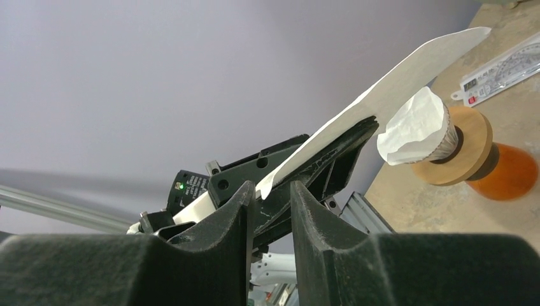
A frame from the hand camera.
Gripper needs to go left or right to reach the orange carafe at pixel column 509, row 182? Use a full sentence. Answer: Compared with the jaws, the orange carafe at pixel column 509, row 182 is off to the right.
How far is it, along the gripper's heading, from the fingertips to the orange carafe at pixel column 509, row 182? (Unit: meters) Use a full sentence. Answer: The along-axis distance from the fingertips to the orange carafe at pixel column 509, row 182 works out to 0.139m.
